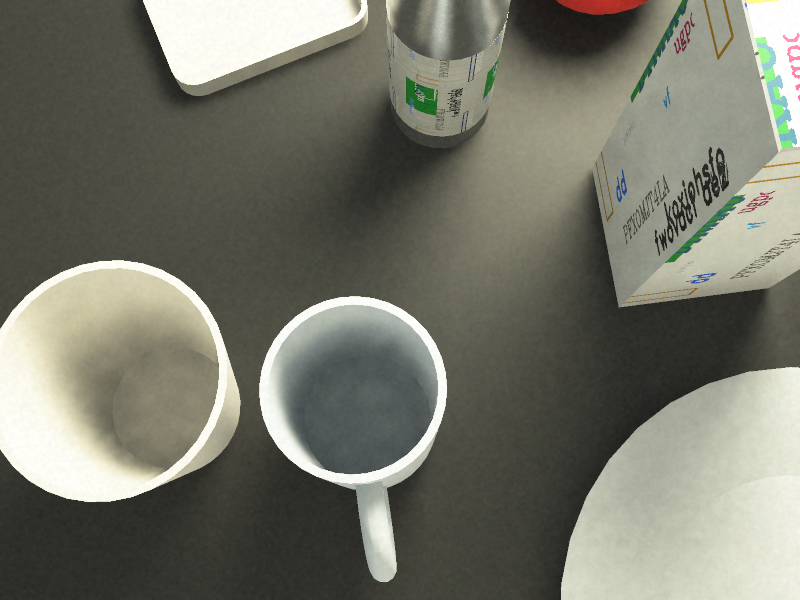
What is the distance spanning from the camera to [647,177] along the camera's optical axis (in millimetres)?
363

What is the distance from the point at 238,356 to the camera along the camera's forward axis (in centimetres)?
43.0

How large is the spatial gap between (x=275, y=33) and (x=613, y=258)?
20.9 centimetres

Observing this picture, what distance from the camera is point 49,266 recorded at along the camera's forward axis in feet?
1.448

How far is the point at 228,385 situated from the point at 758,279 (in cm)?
24.5

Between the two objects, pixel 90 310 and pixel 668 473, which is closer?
pixel 90 310

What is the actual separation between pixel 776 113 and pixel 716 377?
204 millimetres

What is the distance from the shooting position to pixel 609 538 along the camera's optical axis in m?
0.394

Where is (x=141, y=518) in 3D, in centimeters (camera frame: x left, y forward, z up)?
(12.0, 41.3, -10.1)

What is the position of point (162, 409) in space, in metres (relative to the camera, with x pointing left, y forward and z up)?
(0.112, 0.421, -0.052)

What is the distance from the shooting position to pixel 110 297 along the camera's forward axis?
362mm

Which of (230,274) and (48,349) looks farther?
(230,274)

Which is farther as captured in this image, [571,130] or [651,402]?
[571,130]

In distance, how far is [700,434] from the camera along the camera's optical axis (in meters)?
0.405

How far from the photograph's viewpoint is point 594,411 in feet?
1.386

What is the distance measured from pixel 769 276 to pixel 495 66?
0.157 meters

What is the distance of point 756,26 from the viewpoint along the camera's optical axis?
0.834ft
